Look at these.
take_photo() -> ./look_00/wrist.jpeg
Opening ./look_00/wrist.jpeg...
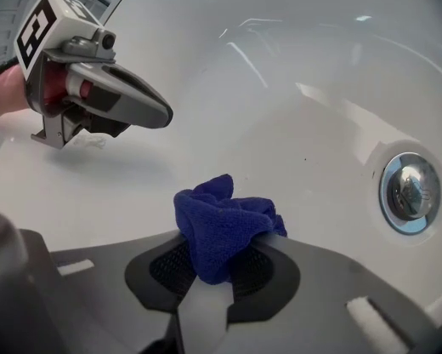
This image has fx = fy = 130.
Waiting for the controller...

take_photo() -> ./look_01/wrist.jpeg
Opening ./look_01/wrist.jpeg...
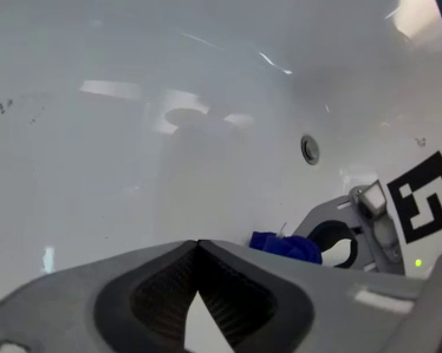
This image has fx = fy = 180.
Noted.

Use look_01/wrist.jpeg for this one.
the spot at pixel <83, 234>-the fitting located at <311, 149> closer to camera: the spot at pixel <83, 234>
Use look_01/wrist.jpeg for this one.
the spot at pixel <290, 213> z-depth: 12.6 inches
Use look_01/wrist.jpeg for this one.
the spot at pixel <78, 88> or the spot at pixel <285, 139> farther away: the spot at pixel <285, 139>
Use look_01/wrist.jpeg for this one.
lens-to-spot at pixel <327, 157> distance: 16.4 inches
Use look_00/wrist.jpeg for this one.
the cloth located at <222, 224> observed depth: 3.1 inches
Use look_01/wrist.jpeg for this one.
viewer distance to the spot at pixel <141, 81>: 8.1 inches
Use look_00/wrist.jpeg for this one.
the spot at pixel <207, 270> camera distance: 3.3 inches
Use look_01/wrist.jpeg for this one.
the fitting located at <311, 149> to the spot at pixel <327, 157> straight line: 2.6 inches
